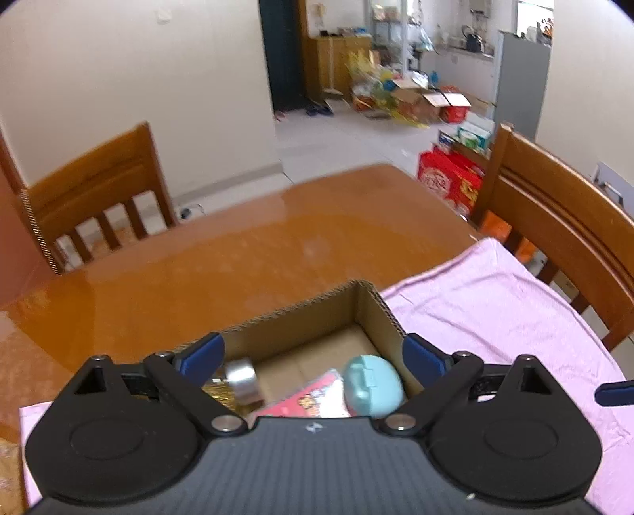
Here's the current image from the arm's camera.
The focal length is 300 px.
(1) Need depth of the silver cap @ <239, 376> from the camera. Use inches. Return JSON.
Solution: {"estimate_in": 8.5}
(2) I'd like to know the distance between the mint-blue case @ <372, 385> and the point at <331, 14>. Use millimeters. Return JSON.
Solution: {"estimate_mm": 4082}
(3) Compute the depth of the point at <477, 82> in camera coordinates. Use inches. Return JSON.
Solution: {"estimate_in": 120.6}
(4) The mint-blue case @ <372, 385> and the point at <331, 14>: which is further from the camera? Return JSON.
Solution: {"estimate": "point at <331, 14>"}
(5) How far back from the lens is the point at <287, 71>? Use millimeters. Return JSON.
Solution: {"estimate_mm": 3169}
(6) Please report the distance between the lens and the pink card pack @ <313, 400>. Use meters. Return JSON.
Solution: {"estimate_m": 0.228}
